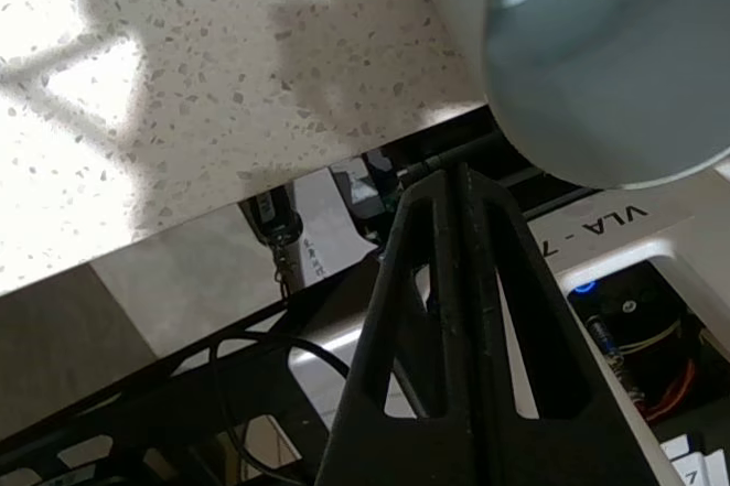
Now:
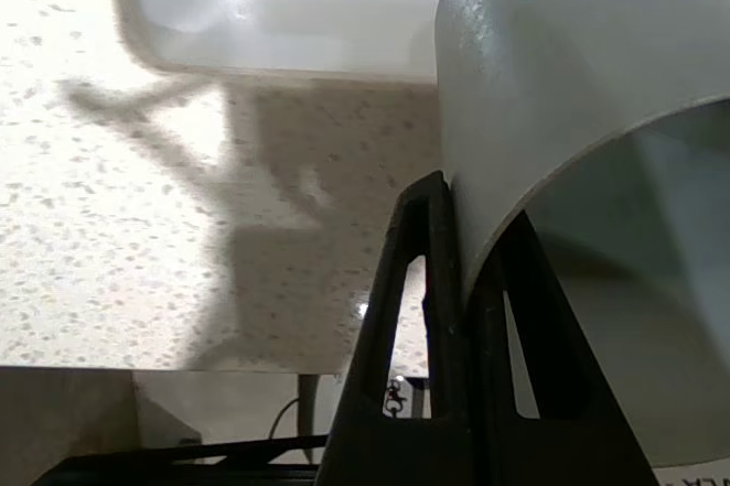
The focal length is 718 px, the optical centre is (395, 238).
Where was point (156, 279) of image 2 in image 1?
out of view
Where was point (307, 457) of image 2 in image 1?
[209, 361]
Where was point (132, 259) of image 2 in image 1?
out of view
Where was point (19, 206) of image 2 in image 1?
out of view
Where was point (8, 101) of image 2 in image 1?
out of view
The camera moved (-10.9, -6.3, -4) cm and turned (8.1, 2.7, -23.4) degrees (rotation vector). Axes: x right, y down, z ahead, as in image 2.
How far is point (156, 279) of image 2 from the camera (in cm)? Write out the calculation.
Same point in image 1: out of view, so can't triangulate
Depth ≈ 28.3 cm
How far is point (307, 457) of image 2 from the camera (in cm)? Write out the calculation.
Same point in image 1: (209, 361)
Lens distortion: small
With the camera's turn undone = (209, 361) rotated by (-8.1, -2.7, 23.4) degrees = (112, 372)
Disparity in x = 112 - 307 = -195 px
Pixels from centre = 112 - 395 = -283 px
Depth = (focal length × move right - pixels from centre × move ahead) / disparity = (718 × (-10.9) - (-283) × (-4)) / (-195) = (-7826.2 - 1132) / (-195) = -8958.2 / (-195) = 45.9 cm
